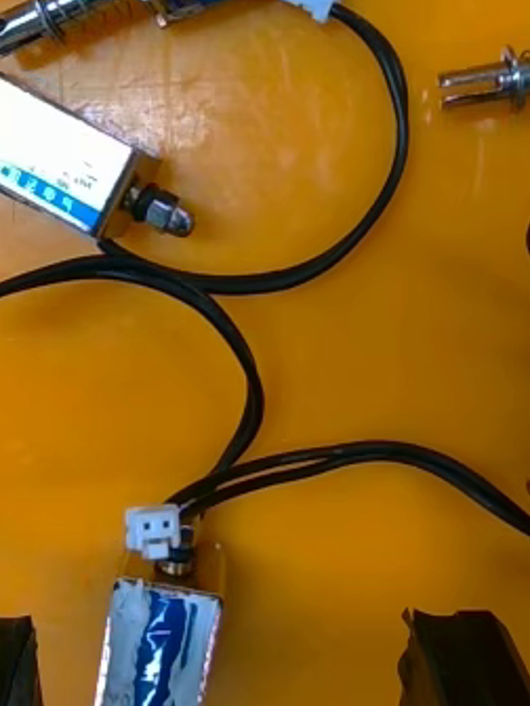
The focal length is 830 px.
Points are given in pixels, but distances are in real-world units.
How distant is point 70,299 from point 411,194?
2.12 inches

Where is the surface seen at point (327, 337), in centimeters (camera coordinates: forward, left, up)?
(12.5, -0.9, 0.3)

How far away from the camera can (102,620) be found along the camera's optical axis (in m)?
0.137

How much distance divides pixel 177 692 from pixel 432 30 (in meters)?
0.103

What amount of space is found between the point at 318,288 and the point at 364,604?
0.049 meters

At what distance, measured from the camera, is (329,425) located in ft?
0.420

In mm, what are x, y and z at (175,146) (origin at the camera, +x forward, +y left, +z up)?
(122, 13, 31)

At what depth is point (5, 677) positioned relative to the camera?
0.307ft

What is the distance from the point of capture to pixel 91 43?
0.391 ft

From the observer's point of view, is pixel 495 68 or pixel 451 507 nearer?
pixel 495 68

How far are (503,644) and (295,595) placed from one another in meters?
0.043

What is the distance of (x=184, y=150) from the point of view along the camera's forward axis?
12.2cm

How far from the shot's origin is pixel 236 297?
4.91 inches

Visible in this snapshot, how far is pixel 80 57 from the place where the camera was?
0.120m

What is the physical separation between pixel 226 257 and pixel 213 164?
0.046 feet

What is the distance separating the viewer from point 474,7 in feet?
0.380

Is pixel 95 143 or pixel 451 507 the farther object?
pixel 451 507

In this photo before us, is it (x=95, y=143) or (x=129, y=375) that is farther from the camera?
(x=129, y=375)

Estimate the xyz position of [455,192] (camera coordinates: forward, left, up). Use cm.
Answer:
(12.0, -2.8, 2.4)

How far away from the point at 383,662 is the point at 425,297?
2.26 inches

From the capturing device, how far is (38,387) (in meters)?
0.130
